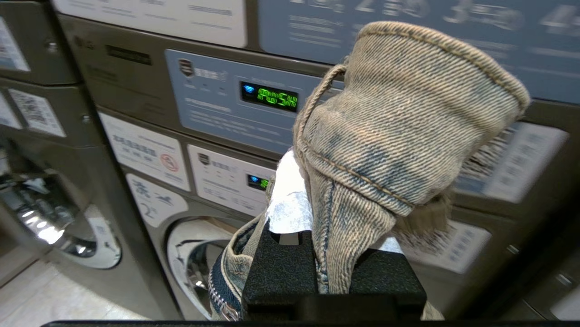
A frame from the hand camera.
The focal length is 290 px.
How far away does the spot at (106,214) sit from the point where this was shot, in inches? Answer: Around 29.2 inches.
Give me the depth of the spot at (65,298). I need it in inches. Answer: Depth: 48.0 inches.
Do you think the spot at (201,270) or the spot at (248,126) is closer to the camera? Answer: That's the spot at (248,126).
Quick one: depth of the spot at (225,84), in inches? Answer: Close to 13.2 inches.
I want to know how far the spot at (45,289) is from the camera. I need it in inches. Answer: The depth is 49.2 inches.
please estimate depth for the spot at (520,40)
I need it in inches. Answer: 8.7 inches or so.
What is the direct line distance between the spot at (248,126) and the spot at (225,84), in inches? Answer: Around 2.2 inches, point to point.
